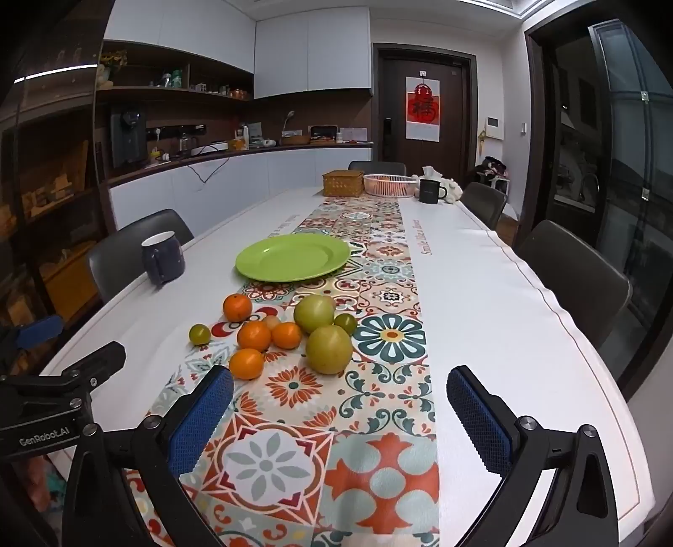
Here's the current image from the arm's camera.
Determine the distance from the point at column 186, row 412 to the point at column 241, row 204. (Unit: feet)
6.1 ft
Determine the distance from the point at column 216, row 169 to the point at column 539, row 182. (Unit: feet)
7.4 ft
Determine the distance from the point at column 496, row 175 to the point at column 446, row 279. (Unit: feet)
6.5 ft
For the point at column 216, row 169 and the point at column 186, row 412, which is farther from the camera?
The point at column 216, row 169
Compute the depth of the point at column 496, row 175 in camera coordinates. (Unit: feet)
5.8 ft
What's the distance from my viewpoint to the point at column 241, row 204? (Unit: feet)
5.6 ft
